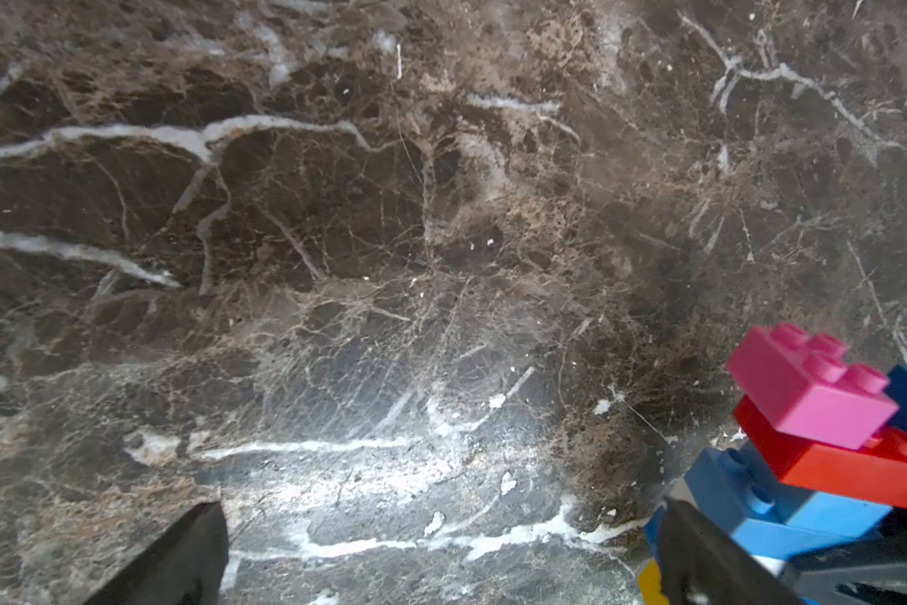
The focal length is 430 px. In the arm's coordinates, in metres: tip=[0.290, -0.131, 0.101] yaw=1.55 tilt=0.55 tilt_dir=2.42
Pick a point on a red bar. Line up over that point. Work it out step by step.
Red bar: pixel (884, 473)
Going straight down, the gripper lands at: (359, 400)
Error right in the picture ~ 0.160 m
Error up in the picture ~ -0.015 m
Picture right, in the arm's axes = (cos(yaw), sin(yaw)) = (cos(1.55), sin(1.55)) = (0.021, 1.000)
Picture up, in the arm's axes = (-sin(yaw), cos(yaw)) = (-1.000, 0.021)
Move = error right * picture right + error up * picture up = 0.160 * (0.021, 1.000) + (-0.015) * (-1.000, 0.021) = (0.018, 0.160) m
Target = tip + move = (0.290, -0.131) + (0.018, 0.160) = (0.308, 0.029) m
Length of the move = sqrt(0.018**2 + 0.160**2) = 0.161 m
Lined up to begin with (within 0.02 m)? 0.161 >= 0.02, so no
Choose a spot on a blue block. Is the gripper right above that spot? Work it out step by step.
Blue block: pixel (733, 501)
Going straight down, the gripper lands at: (359, 400)
Error right in the picture ~ 0.135 m
Error up in the picture ~ -0.035 m
Picture right, in the arm's axes = (cos(yaw), sin(yaw)) = (cos(1.55), sin(1.55)) = (0.021, 1.000)
Picture up, in the arm's axes = (-sin(yaw), cos(yaw)) = (-1.000, 0.021)
Move = error right * picture right + error up * picture up = 0.135 * (0.021, 1.000) + (-0.035) * (-1.000, 0.021) = (0.038, 0.134) m
Target = tip + move = (0.290, -0.131) + (0.038, 0.134) = (0.328, 0.003) m
Length of the move = sqrt(0.038**2 + 0.134**2) = 0.139 m
Lined up (within 0.02 m)? 0.139 >= 0.02, so no
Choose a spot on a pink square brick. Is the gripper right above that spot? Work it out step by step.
Pink square brick: pixel (823, 401)
Going straight down, the gripper lands at: (359, 400)
Error right in the picture ~ 0.125 m
Error up in the picture ~ 0.013 m
Picture right, in the arm's axes = (cos(yaw), sin(yaw)) = (cos(1.55), sin(1.55)) = (0.021, 1.000)
Picture up, in the arm's axes = (-sin(yaw), cos(yaw)) = (-1.000, 0.021)
Move = error right * picture right + error up * picture up = 0.125 * (0.021, 1.000) + 0.013 * (-1.000, 0.021) = (-0.010, 0.125) m
Target = tip + move = (0.290, -0.131) + (-0.010, 0.125) = (0.280, -0.006) m
Length of the move = sqrt((-0.010)**2 + 0.125**2) = 0.125 m
Lined up (within 0.02 m)? 0.125 >= 0.02, so no
